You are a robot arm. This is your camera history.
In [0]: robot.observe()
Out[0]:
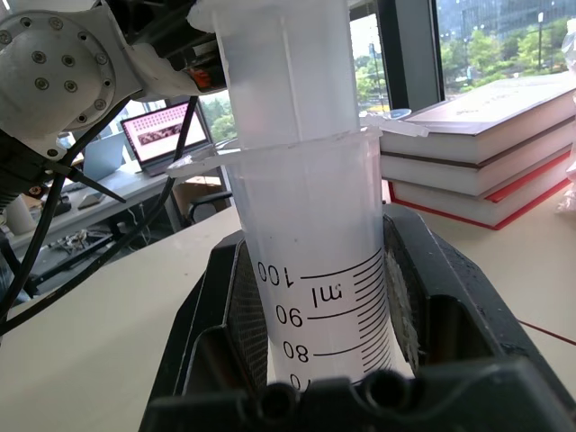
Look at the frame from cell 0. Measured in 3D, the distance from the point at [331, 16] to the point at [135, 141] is 136.3 cm.
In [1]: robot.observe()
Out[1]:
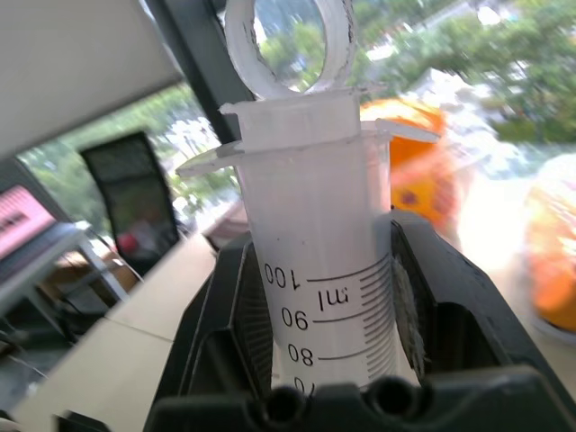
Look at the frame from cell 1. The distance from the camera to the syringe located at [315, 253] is 7.6 cm.
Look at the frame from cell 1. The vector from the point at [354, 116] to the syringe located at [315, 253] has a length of 3.0 cm.
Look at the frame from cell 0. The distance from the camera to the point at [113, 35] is 17.7 cm.
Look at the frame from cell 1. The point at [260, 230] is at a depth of 7.9 cm.
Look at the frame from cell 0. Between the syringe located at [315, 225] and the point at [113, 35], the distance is 16.7 cm.
